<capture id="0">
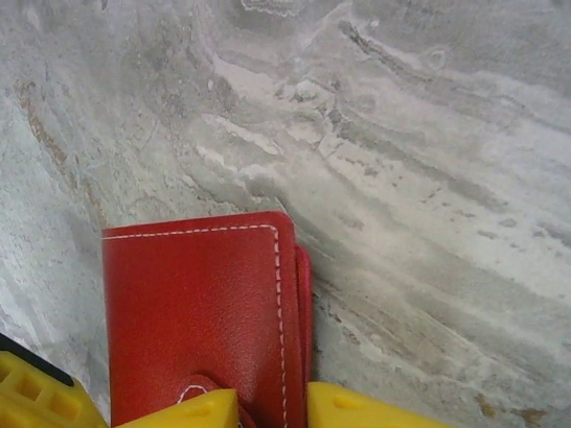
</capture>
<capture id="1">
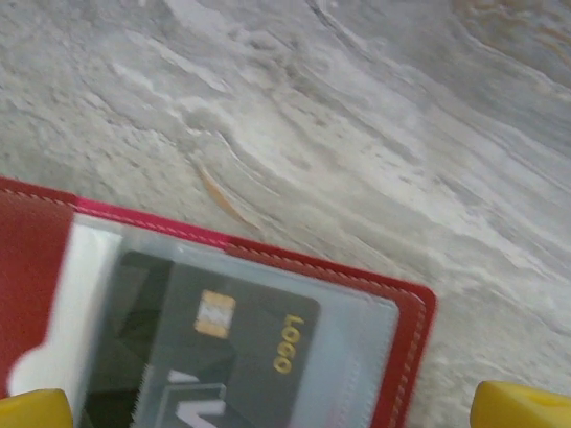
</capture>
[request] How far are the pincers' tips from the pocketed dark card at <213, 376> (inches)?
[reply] 0.8 in
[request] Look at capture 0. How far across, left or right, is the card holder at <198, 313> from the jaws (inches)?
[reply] Left 0.8 in
